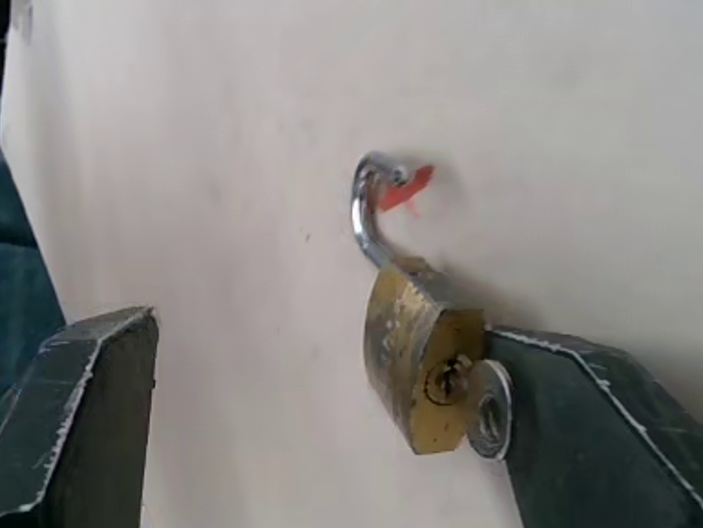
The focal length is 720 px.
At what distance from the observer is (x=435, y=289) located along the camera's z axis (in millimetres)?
111

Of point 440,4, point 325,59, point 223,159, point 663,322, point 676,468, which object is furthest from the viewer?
point 223,159

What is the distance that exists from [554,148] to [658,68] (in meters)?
0.017

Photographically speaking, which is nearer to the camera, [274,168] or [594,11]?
[594,11]

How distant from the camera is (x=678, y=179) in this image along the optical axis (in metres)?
0.089

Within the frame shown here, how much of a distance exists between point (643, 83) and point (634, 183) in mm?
12

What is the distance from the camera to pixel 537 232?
0.107 m

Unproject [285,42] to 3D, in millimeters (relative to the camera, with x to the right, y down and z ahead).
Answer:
(-15, -51, 169)

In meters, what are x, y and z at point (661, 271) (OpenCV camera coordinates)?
(0.037, 0.001, 0.091)

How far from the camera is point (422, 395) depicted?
0.105 meters

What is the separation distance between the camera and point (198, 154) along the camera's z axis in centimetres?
21.7

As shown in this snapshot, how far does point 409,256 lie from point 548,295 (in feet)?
0.094

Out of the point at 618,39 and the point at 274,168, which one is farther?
the point at 274,168

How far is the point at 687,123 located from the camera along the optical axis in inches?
3.47

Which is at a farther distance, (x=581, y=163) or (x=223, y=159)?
(x=223, y=159)

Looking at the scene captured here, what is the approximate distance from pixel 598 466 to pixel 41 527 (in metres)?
0.055

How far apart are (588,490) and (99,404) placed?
0.171 feet

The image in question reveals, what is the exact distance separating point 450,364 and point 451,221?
2.6cm

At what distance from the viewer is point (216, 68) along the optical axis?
0.205 meters

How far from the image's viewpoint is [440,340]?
10.4cm

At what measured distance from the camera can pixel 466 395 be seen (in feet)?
0.349

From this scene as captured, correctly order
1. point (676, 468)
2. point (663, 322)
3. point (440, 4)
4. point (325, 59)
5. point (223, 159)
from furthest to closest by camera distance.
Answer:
point (223, 159)
point (325, 59)
point (440, 4)
point (663, 322)
point (676, 468)

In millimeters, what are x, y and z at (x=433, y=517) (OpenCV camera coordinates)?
(14, 43, 123)
